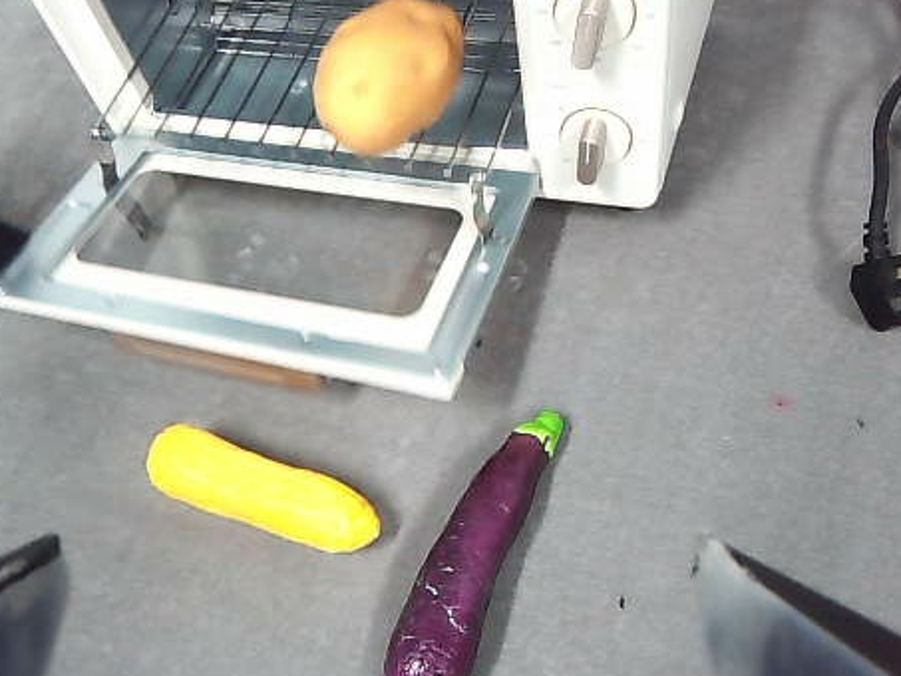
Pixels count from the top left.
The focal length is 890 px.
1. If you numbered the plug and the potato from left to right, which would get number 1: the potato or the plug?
the potato
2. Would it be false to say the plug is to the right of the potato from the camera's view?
no
